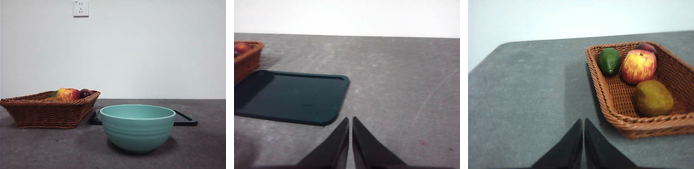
Q1. Is the yellow-brown fruit at <654, 98> less than 100 mm from where the fingers end? Return JSON.
A1. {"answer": false}

Q2. Determine the axial distance between the fingertips and the wicker basket at <609, 106>. Answer in mm. No need to be exact. Return JSON.
A2. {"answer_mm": 92}

Q3. What lateral offset do the fingertips have to make up to be aligned with the wicker basket at <609, 106>? Answer in mm. No need to be exact. Return JSON. Count left as positive.
A3. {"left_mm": -34}

